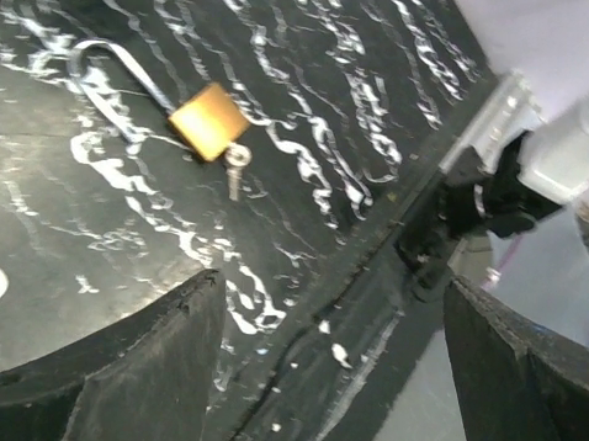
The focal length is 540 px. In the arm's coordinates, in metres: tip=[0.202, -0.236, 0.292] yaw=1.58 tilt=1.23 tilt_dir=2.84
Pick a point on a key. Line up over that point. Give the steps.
Key: pixel (239, 155)
Spot straight below the gripper: (65, 320)
Gap right in the picture: about 0.120 m
Gap up in the picture: about 0.143 m
Picture right, in the arm's axes = (cos(yaw), sin(yaw)) = (cos(1.58), sin(1.58)) = (-0.009, 1.000)
Picture up, in the arm's axes = (-sin(yaw), cos(yaw)) = (-1.000, -0.009)
Move = gap right * picture right + gap up * picture up = 0.120 * (-0.009, 1.000) + 0.143 * (-1.000, -0.009) = (-0.144, 0.119) m
Goal = tip + move = (0.202, -0.236) + (-0.144, 0.119) = (0.058, -0.117) m
Length of the move = sqrt((-0.144)^2 + 0.119^2) = 0.187 m
Lined up before moving (within 0.02 m)? 0.187 >= 0.02, so no
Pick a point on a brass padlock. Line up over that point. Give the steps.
Brass padlock: pixel (210, 122)
Spot straight below the gripper: (65, 320)
Gap right in the picture: about 0.086 m
Gap up in the picture: about 0.161 m
Picture right, in the arm's axes = (cos(yaw), sin(yaw)) = (cos(1.58), sin(1.58)) = (-0.009, 1.000)
Picture up, in the arm's axes = (-sin(yaw), cos(yaw)) = (-1.000, -0.009)
Move = gap right * picture right + gap up * picture up = 0.086 * (-0.009, 1.000) + 0.161 * (-1.000, -0.009) = (-0.162, 0.085) m
Goal = tip + move = (0.202, -0.236) + (-0.162, 0.085) = (0.040, -0.151) m
Length of the move = sqrt((-0.162)^2 + 0.085^2) = 0.183 m
Lined up before moving (within 0.02 m)? 0.183 >= 0.02, so no
